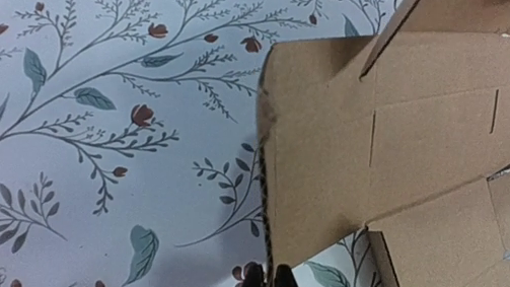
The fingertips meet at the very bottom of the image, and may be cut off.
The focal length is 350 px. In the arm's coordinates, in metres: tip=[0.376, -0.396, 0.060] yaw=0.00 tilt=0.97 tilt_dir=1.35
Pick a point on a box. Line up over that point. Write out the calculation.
Box: at (387, 130)
Spot straight below the gripper: (270, 280)
Error right in the picture ≈ 0.069 m
Error up in the picture ≈ 0.068 m
Picture right, in the arm's axes = (cos(yaw), sin(yaw)) = (cos(0.00), sin(0.00)) = (1.000, 0.000)
Picture up, in the arm's axes = (-sin(yaw), cos(yaw)) = (0.000, 1.000)
Move = error right * picture right + error up * picture up = 0.069 * (1.000, 0.000) + 0.068 * (0.000, 1.000) = (0.069, 0.068) m
New position = tip + move = (0.376, -0.396) + (0.069, 0.068) = (0.445, -0.328) m
Distance to move = sqrt(0.069^2 + 0.068^2) = 0.097 m
Lined up to begin with (within 0.02 m)? 0.097 >= 0.02, so no
